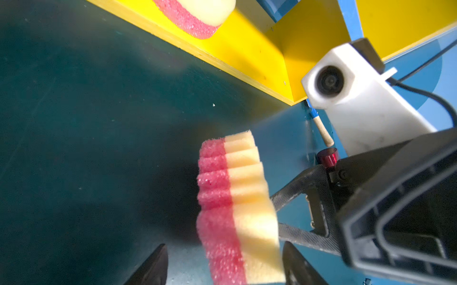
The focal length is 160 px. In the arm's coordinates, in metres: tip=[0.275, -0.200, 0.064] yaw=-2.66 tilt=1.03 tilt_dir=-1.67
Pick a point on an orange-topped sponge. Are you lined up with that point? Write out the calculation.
Orange-topped sponge: at (237, 221)
Spot straight below the gripper: (223, 251)
Offset right in the picture ~ -0.004 m
Offset up in the picture ~ 0.017 m
Picture right, in the arm's axes = (cos(yaw), sin(yaw)) = (cos(-2.66), sin(-2.66)) = (-0.886, -0.463)
Picture up, in the arm's axes = (-sin(yaw), cos(yaw)) = (0.463, -0.886)
Move = offset right * picture right + offset up * picture up = -0.004 * (-0.886, -0.463) + 0.017 * (0.463, -0.886) = (0.011, -0.013) m
Goal = tip + move = (0.275, -0.200) + (0.011, -0.013) = (0.286, -0.213) m
Distance to move = sqrt(0.011**2 + (-0.013)**2) = 0.017 m
Lined up (within 0.02 m)? 0.017 < 0.02, so yes
